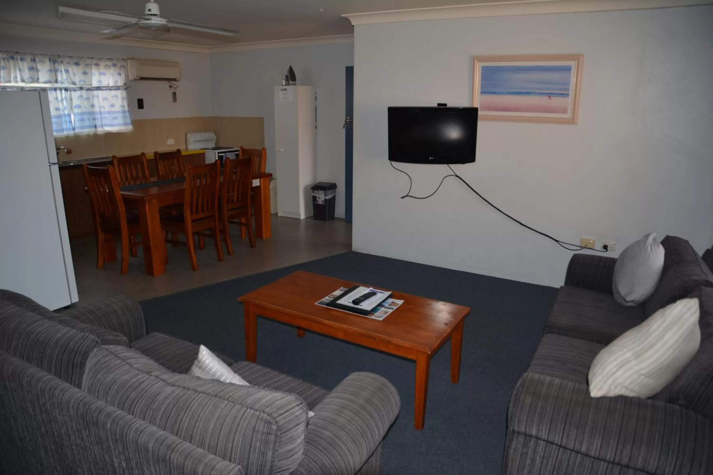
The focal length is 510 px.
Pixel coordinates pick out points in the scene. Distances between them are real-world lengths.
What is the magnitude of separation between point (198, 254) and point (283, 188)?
191 cm

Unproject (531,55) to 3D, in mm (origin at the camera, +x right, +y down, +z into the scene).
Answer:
(1377, -1429, 3990)

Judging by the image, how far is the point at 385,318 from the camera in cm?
260

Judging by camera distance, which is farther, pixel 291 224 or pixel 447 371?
pixel 291 224

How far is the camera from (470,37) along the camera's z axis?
4219 millimetres

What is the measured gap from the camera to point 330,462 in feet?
4.78

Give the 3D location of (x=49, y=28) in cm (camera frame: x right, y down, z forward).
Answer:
(-333, -227, 549)

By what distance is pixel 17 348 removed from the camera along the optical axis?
1695 millimetres

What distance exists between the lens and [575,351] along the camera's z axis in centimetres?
233

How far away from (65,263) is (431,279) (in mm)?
2876

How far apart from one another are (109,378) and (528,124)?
3.69 metres

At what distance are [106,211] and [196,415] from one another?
3.81 m

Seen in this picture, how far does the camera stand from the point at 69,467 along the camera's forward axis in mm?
1420

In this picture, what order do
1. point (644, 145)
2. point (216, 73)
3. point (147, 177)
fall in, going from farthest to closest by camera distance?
point (216, 73)
point (147, 177)
point (644, 145)

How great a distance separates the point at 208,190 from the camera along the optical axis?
470 centimetres

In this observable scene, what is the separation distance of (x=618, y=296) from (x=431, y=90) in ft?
8.07

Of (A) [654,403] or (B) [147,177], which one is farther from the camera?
(B) [147,177]

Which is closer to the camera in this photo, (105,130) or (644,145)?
(644,145)

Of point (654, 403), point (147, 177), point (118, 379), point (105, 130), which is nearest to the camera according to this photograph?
point (118, 379)

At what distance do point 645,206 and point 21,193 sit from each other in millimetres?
4457

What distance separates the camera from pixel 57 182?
355cm

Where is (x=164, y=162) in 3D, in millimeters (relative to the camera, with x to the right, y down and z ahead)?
(-2083, -816, 5504)

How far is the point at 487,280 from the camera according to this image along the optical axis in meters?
4.47
